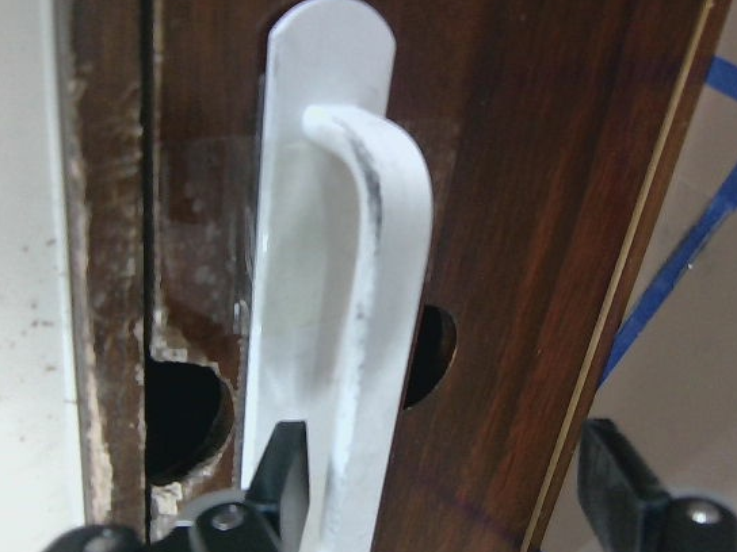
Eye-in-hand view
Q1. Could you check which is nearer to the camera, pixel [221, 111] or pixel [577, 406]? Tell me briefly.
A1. Closer: pixel [221, 111]

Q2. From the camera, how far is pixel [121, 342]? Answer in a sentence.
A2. That's 14 cm.

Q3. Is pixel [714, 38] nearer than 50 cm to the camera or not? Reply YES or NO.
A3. YES

